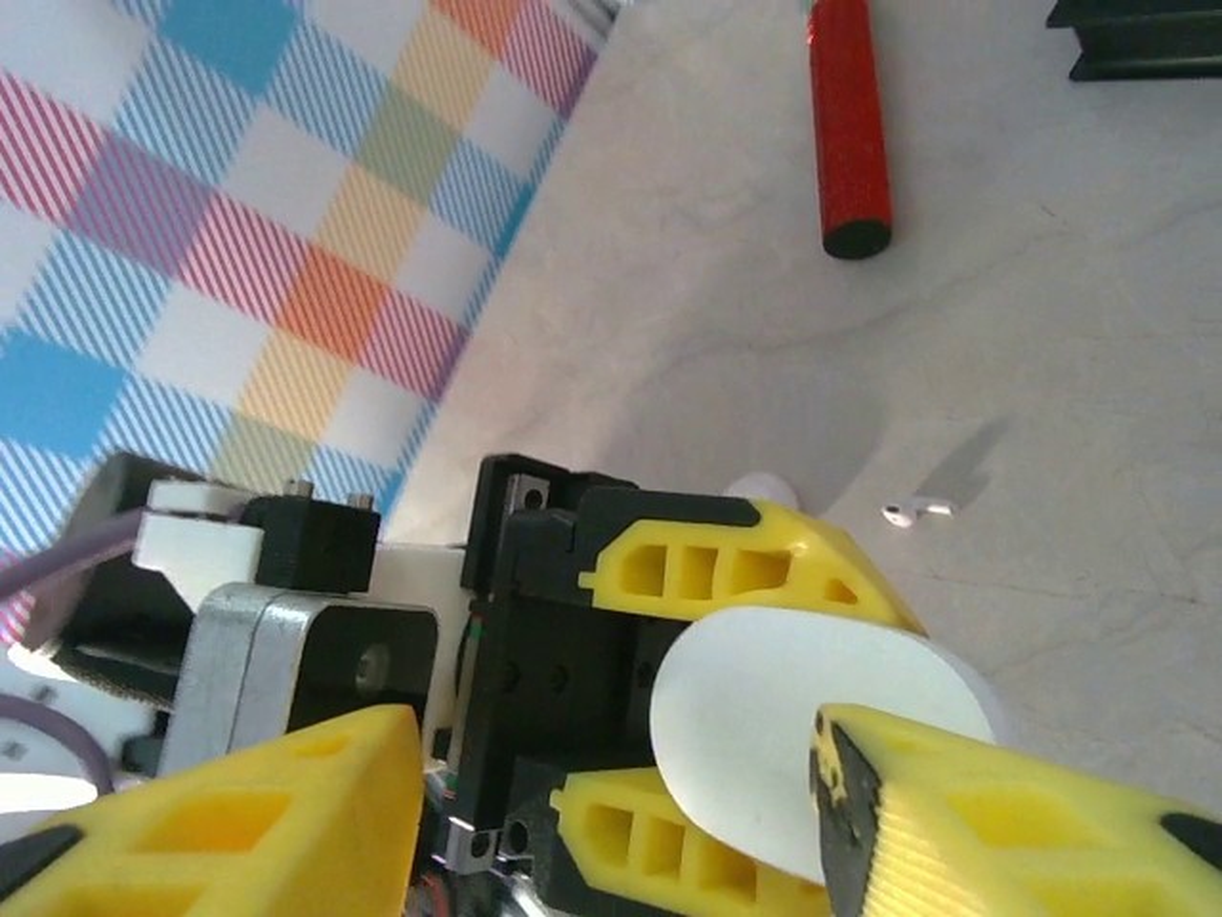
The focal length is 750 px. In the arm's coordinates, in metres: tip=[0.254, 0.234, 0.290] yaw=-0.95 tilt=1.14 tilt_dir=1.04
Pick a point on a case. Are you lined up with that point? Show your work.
Case: at (758, 719)
Going straight down, the gripper lands at: (795, 777)
Error right in the picture ≈ -0.004 m
Error up in the picture ≈ 0.009 m
Picture right, in the arm's axes = (cos(yaw), sin(yaw)) = (cos(-0.95), sin(-0.95)) = (0.582, -0.813)
Picture up, in the arm's axes = (-sin(yaw), cos(yaw)) = (0.813, 0.582)
Move = error right × picture right + error up × picture up = -0.004 × (0.582, -0.813) + 0.009 × (0.813, 0.582) = (0.005, 0.008) m
New position = tip + move = (0.254, 0.234) + (0.005, 0.008) = (0.259, 0.242) m
Length of the move = √(0.005² + 0.008²) = 0.009 m
Lined up (within 0.02 m)? 0.009 < 0.02, so yes
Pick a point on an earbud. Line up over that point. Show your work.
Earbud: at (917, 507)
Going straight down, the gripper lands at: (795, 777)
Error right in the picture ≈ -0.043 m (measured parallel to the ground, though from here the point appears right of the landing spot)
Error up in the picture ≈ 0.148 m
Picture right, in the arm's axes = (cos(yaw), sin(yaw)) = (cos(-0.95), sin(-0.95)) = (0.582, -0.813)
Picture up, in the arm's axes = (-sin(yaw), cos(yaw)) = (0.813, 0.582)
Move = error right × picture right + error up × picture up = -0.043 × (0.582, -0.813) + 0.148 × (0.813, 0.582) = (0.095, 0.121) m
New position = tip + move = (0.254, 0.234) + (0.095, 0.121) = (0.349, 0.355) m
Length of the move = √(0.095² + 0.121²) = 0.154 m
Lined up to begin with (within 0.02 m)? 0.154 ≥ 0.02, so no
